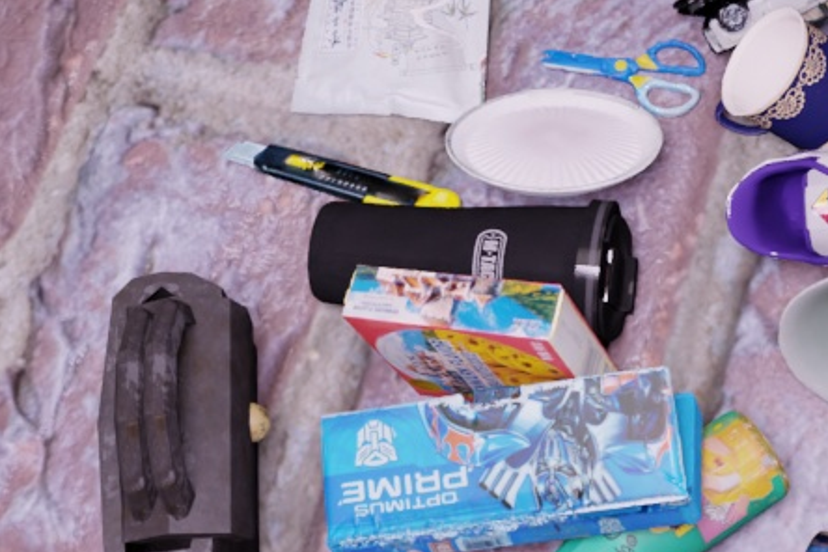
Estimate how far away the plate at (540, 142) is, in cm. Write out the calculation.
Opposite edges: (444, 141), (663, 141)
Real span across the line of sight ~ 15.7 cm
Span in the image = 663 - 444 = 219 px
Focal length ~ 1710 px
Distance from the camera = focal length * real span / span in the image = 1710 * 15.7 / 219 = 122.6 cm
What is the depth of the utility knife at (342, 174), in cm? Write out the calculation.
Opposite edges: (227, 150), (454, 208)
Real span across the line of sight ~ 17.3 cm
Span in the image = sqrt((454 - 227)**2 + (208 - 150)**2) = 234 px
Distance from the camera = focal length * real span / span in the image = 1710 * 17.3 / 234 = 126.4 cm
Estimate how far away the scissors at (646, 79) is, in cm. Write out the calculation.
Opposite edges: (544, 67), (702, 53)
Real span across the line of sight ~ 12.1 cm
Span in the image = sqrt((702 - 544)**2 + (67 - 53)**2) = 159 px
Distance from the camera = focal length * real span / span in the image = 1710 * 12.1 / 159 = 130.1 cm
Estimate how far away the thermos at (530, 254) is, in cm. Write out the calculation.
Opposite edges: (313, 225), (639, 277)
Real span across the line of sight ~ 23.0 cm
Span in the image = sqrt((639 - 313)**2 + (277 - 225)**2) = 330 px
Distance from the camera = focal length * real span / span in the image = 1710 * 23.0 / 330 = 119.2 cm
